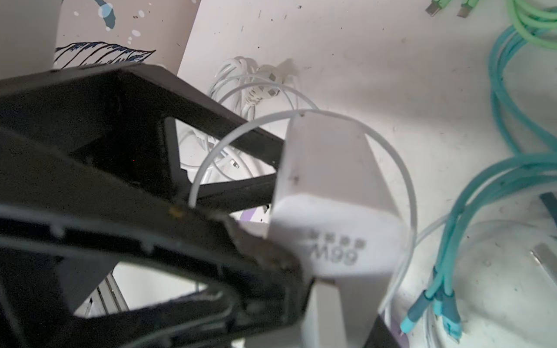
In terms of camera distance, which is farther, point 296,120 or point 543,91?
point 543,91

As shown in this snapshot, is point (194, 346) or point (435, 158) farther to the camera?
point (435, 158)

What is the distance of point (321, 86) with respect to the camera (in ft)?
0.926

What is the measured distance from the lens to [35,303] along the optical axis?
0.072m

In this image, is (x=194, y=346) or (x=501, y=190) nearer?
(x=194, y=346)

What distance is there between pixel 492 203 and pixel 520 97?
0.062 m

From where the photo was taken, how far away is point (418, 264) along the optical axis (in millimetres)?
193

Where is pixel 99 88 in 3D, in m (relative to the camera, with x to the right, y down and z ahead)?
(-0.061, -0.027, 0.100)

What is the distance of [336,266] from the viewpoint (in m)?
0.063

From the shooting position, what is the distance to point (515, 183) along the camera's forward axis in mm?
157

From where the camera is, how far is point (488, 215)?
0.168 metres

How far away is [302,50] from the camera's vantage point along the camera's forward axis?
1.029ft

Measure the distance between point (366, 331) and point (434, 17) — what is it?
22.5cm

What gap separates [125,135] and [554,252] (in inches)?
8.18

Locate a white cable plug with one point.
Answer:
[320,331]

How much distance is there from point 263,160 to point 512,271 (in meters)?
0.149

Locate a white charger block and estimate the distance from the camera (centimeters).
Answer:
(331, 197), 5.8 centimeters

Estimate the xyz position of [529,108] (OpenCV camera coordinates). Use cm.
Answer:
(14.6, -3.5, 16.0)

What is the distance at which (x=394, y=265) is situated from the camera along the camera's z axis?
0.062m
